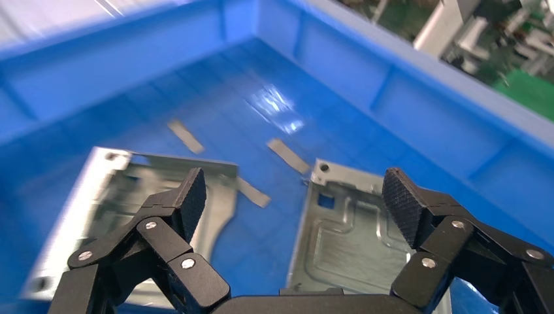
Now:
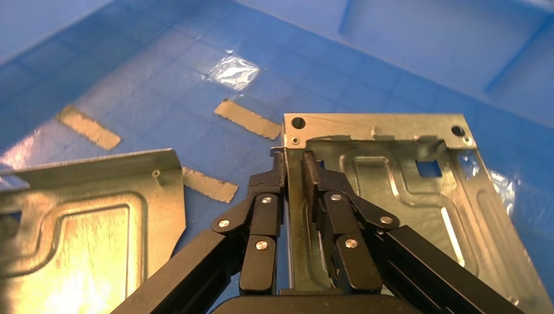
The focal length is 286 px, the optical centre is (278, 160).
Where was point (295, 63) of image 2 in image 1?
[332, 123]
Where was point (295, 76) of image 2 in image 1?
[329, 133]
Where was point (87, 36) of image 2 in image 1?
[195, 74]
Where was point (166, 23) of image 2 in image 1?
[248, 75]
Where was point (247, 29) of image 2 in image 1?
[303, 90]
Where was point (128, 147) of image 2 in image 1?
[206, 153]
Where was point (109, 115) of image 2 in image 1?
[199, 130]
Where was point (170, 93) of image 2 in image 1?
[241, 125]
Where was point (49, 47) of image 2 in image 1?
[171, 76]
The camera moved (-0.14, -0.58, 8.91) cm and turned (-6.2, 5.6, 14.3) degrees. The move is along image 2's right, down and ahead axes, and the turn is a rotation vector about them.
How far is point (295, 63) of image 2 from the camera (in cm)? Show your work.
Match in image 1: (332, 123)
Lens distortion: small
With the camera's turn undone = (332, 123) rotated by (6.2, -5.6, -14.3) degrees = (290, 83)
Disparity in y = 83 − 63 = 20 px
Pixels from centre = 83 − 160 = -77 px
Depth = (focal length × move down − pixels from centre × move ahead) / disparity = (286 × (-0.58) − (-77) × 8.91) / 20 = (-165.88 − (-686.07)) / 20 = 520.19 / 20 = 26.0 cm
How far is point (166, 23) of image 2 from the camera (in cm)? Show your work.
Match in image 1: (248, 75)
Lens distortion: small
With the camera's turn undone = (248, 75) rotated by (6.2, -5.6, -14.3) degrees = (193, 53)
Disparity in y = 53 − 23 = 30 px
Pixels from centre = 53 − 160 = -107 px
Depth = (focal length × move down − pixels from centre × move ahead) / disparity = (286 × (-0.58) − (-107) × 8.91) / 30 = (-165.88 − (-953.37)) / 30 = 787.49 / 30 = 26.2 cm
